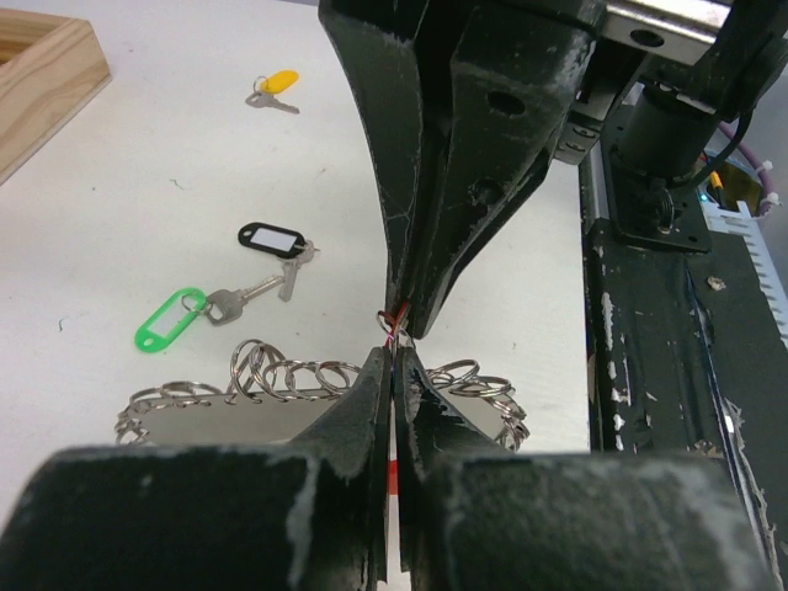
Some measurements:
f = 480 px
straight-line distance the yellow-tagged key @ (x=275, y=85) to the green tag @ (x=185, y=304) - 10.7 inches
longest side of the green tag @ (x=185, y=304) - 1.9 inches
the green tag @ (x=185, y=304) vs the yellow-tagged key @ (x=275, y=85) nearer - the green tag
